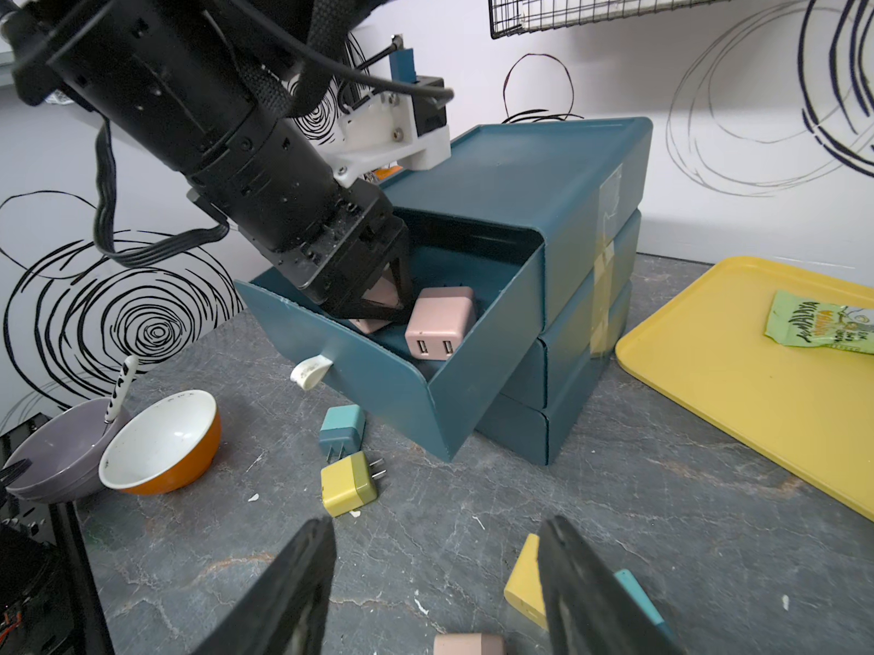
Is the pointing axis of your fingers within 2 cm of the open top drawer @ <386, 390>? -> no
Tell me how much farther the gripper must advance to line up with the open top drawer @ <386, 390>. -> 9.1 cm
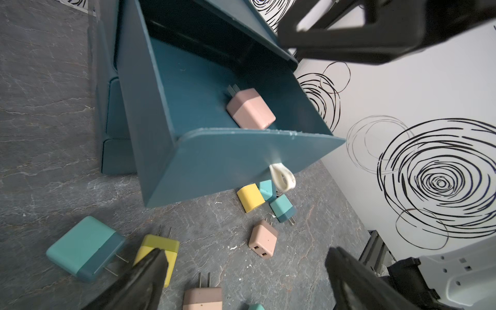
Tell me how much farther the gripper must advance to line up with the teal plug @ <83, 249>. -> 4.7 cm
